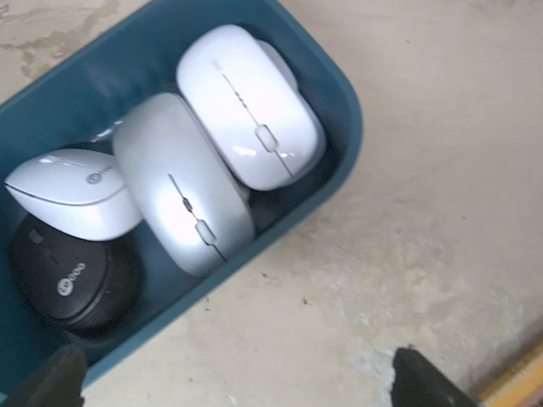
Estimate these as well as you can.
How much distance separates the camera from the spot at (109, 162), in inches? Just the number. 9.0
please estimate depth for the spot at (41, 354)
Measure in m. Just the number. 0.211
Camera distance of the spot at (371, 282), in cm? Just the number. 23.6
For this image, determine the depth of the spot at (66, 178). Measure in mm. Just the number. 212
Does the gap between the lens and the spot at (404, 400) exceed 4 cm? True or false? true
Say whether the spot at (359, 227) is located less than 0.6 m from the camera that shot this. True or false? true
